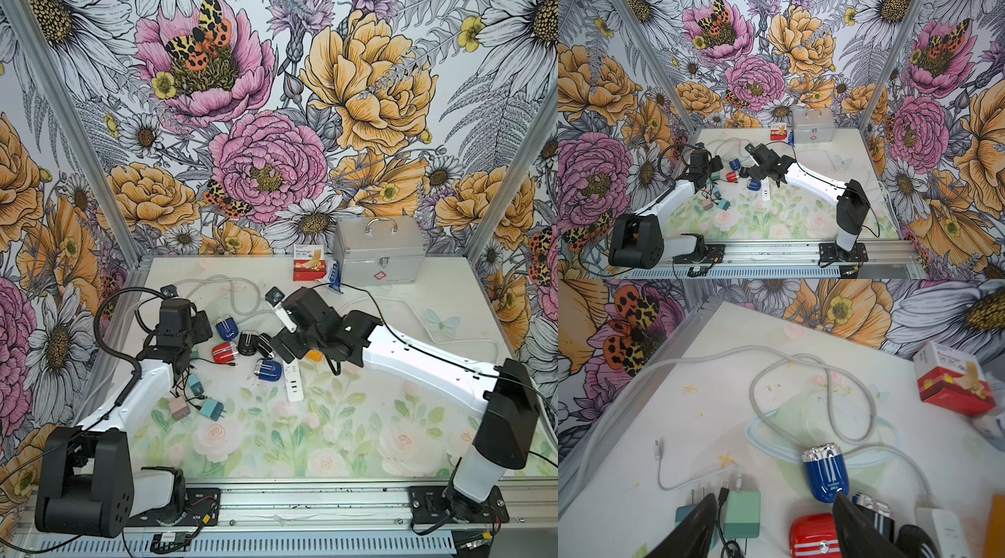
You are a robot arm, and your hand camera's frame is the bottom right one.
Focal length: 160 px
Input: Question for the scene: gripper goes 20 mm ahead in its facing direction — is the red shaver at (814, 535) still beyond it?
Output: yep
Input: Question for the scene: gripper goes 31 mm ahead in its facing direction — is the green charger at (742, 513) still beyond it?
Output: yep
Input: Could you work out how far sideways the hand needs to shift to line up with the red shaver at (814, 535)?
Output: Close to 44 mm right.
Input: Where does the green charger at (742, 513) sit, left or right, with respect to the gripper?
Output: Going by the photo, left.
